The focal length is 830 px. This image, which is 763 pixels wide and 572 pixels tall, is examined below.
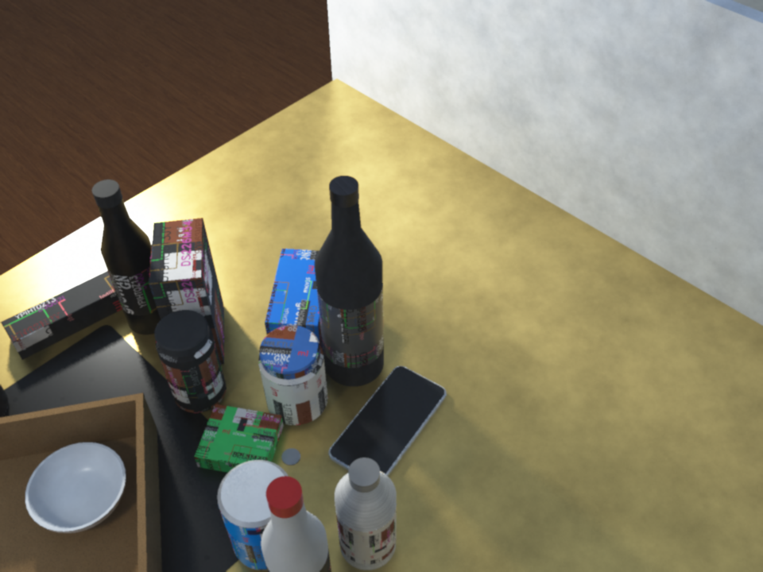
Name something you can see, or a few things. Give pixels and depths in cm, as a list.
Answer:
- bottle [350, 292]: 90.1 cm

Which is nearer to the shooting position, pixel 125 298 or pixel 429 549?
pixel 429 549

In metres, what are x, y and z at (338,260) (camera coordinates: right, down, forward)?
(-0.045, -0.027, 0.883)

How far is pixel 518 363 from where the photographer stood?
105.6 cm

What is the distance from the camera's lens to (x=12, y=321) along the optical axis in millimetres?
1063

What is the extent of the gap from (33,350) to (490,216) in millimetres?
661

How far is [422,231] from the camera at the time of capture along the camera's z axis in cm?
121.5

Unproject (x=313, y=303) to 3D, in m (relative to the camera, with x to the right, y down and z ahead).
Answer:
(-0.084, 0.021, 1.030)

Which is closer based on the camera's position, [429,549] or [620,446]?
[429,549]

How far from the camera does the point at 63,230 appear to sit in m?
2.470

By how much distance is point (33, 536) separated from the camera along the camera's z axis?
90.5 centimetres

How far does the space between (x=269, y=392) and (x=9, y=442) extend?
30.1 centimetres

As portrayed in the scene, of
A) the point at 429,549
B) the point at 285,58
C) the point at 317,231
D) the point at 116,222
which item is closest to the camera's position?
the point at 429,549

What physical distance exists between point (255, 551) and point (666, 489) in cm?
46.2

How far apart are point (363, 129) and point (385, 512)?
0.749m

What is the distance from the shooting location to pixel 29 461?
0.967m

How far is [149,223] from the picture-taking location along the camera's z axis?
1232 millimetres

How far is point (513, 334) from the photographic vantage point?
1.087 metres
